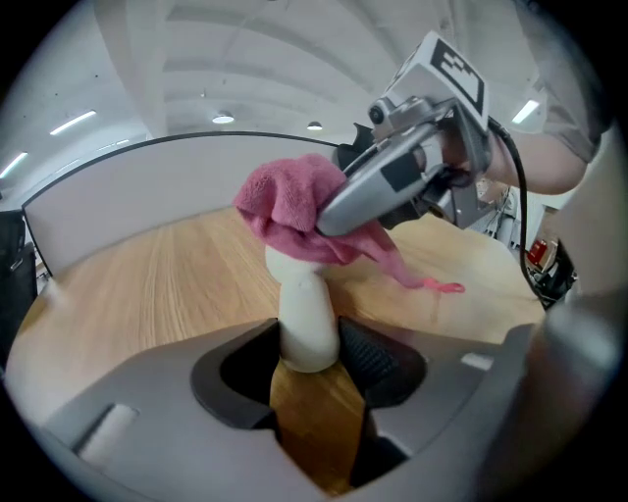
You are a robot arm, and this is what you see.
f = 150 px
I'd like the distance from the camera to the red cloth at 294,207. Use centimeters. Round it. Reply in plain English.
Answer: The depth is 8cm.
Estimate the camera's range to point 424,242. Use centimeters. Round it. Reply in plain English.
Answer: Somewhere near 25cm.
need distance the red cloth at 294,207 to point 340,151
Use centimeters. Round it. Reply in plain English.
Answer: Around 82cm.
